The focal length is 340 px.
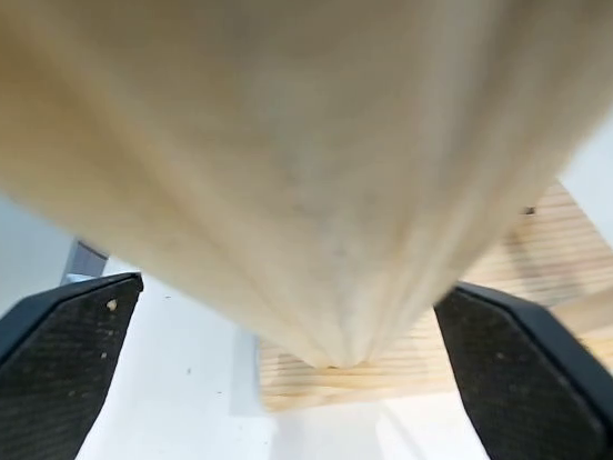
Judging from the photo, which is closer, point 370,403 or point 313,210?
point 313,210

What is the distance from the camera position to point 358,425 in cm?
18.2

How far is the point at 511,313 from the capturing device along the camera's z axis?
0.205 ft

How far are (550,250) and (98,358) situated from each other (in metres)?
0.233

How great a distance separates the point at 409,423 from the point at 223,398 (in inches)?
4.30

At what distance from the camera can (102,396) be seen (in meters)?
0.078

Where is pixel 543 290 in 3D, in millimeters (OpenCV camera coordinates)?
(121, 31, 173)

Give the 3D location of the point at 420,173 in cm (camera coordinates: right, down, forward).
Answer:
(2.1, -1.0, 6.3)

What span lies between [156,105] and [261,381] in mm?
183

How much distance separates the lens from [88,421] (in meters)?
0.072

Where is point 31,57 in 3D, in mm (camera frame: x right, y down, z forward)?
(-43, -27, 54)

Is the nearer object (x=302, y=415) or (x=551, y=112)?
(x=551, y=112)

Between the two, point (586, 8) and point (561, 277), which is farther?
point (561, 277)

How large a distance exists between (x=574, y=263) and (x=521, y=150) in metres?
0.176

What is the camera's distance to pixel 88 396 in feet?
0.235

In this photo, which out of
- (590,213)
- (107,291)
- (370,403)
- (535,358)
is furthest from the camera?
(590,213)

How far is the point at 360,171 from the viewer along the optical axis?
0.199 ft

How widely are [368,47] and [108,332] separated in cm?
8.3

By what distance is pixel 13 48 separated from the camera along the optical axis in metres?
0.053

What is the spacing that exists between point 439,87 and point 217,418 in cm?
20.5

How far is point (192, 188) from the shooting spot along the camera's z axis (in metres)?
0.061

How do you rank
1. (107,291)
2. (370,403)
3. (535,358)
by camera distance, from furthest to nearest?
(370,403), (107,291), (535,358)

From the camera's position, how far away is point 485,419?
0.231 feet
